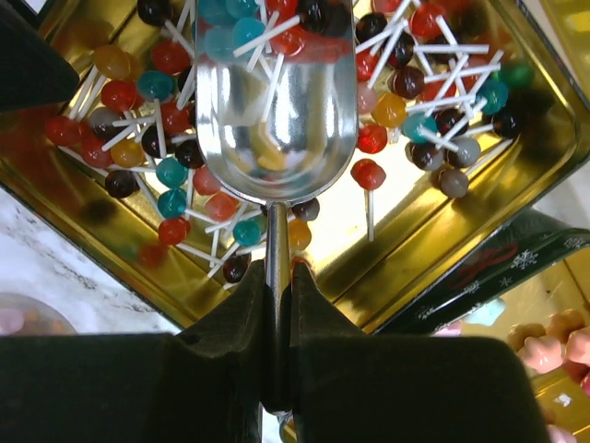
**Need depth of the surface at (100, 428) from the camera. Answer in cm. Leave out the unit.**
2.9

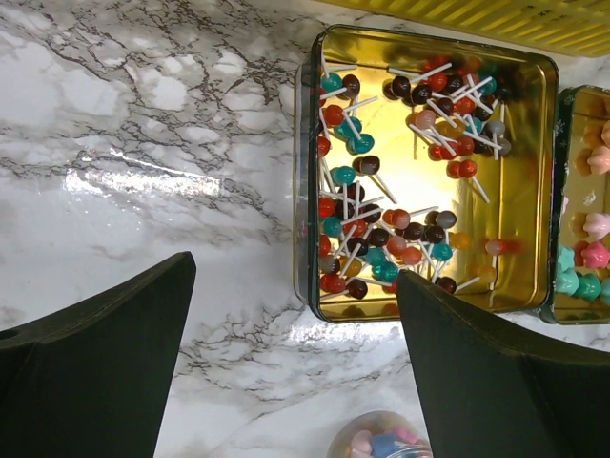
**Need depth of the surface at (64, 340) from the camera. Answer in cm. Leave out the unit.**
7.5

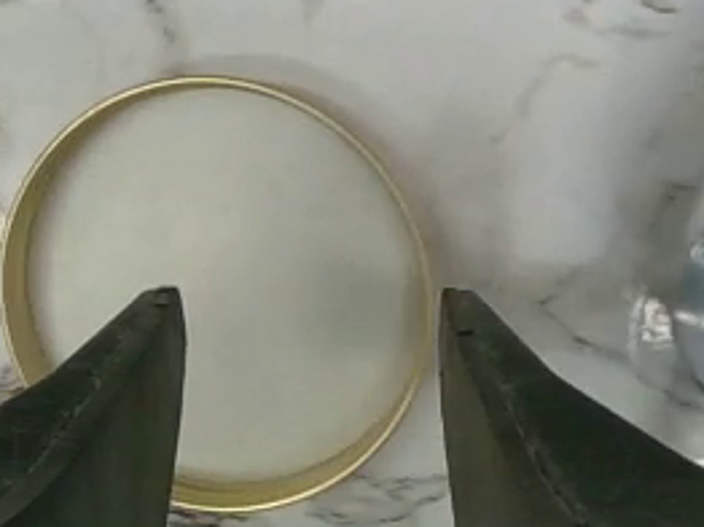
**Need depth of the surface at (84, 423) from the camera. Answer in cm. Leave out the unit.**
9.7

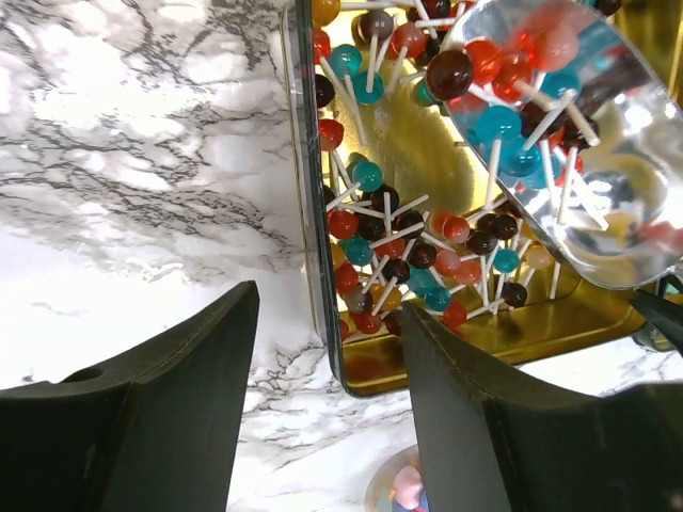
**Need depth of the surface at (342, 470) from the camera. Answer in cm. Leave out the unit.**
26.3

